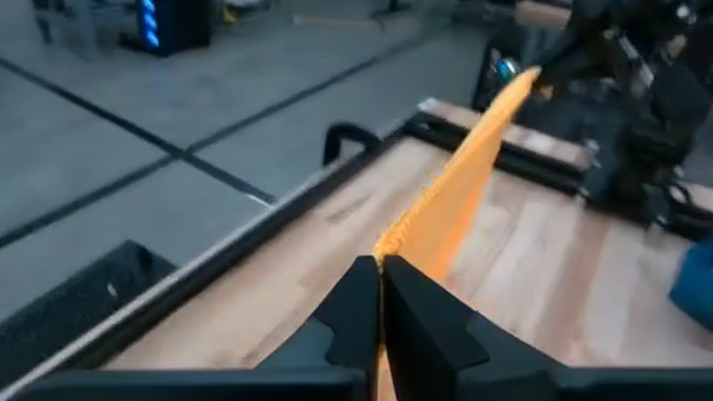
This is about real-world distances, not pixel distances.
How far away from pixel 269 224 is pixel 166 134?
2.072 m

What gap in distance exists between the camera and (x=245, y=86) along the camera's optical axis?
9.907ft

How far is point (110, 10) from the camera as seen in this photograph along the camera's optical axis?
3.289 m

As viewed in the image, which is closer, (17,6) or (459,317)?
(459,317)

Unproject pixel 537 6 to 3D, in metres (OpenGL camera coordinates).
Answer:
(0.707, 0.759, -1.828)

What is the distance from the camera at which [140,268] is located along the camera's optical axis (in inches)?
34.67

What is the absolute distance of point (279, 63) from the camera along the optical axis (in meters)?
3.412

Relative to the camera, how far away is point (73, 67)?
3008 mm

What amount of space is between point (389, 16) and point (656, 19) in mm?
4672

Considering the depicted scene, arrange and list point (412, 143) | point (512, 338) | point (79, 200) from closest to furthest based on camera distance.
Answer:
point (512, 338)
point (412, 143)
point (79, 200)

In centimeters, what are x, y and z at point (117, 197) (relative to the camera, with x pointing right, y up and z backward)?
(-103.8, 1.2, -195.6)

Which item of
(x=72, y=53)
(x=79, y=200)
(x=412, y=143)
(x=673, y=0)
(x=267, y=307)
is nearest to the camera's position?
(x=673, y=0)

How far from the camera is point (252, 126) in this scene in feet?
8.492

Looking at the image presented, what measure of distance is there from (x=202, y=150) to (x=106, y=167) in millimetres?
453

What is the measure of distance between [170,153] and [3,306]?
1035 mm

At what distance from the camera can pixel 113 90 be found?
279.1cm

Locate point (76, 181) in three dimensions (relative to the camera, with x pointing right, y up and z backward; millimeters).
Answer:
(-1259, 84, -2009)

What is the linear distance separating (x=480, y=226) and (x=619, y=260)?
183 millimetres

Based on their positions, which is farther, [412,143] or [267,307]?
[412,143]

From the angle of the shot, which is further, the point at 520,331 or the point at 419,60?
the point at 419,60

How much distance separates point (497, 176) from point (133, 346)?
59.1 centimetres

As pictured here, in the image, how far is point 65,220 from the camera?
70.99 inches

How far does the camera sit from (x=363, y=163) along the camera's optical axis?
755 millimetres
